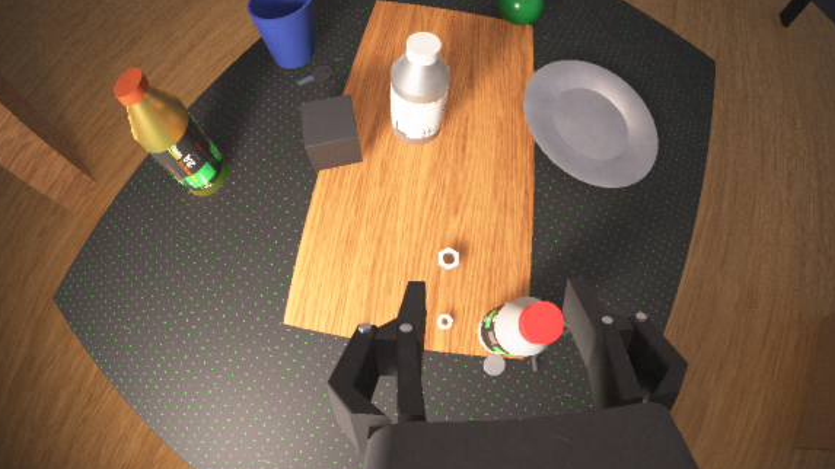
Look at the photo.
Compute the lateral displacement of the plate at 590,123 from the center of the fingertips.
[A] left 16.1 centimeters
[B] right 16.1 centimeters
B
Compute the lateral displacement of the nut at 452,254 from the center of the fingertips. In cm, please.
Left 1.8 centimeters.
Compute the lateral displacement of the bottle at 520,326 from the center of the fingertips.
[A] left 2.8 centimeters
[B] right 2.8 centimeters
B
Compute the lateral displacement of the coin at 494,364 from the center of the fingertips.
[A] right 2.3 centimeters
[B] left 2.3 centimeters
A
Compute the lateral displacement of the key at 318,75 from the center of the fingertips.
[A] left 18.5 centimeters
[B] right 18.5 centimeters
A
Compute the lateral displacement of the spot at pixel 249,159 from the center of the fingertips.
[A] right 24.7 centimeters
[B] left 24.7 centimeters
B
